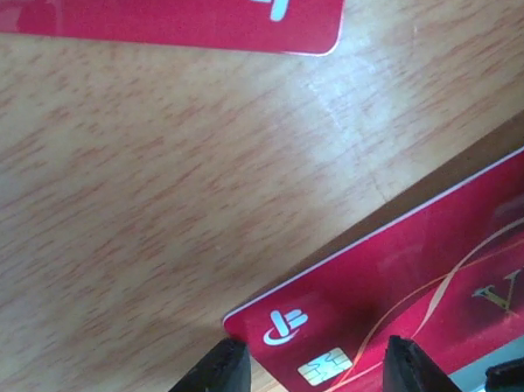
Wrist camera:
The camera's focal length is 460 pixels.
### I'm aiming for the red credit card at x=523, y=242: left or right from here?
[a] left
[b] right
b

### Looking at the wrist camera feed, what's the up/down separation between the red credit card at x=523, y=242 and the gripper's pointing line?
[a] down 2.1cm
[b] up 2.1cm
b

### How far must I push the gripper forward so the fingertips line up with the red credit card at x=523, y=242?
1.5cm

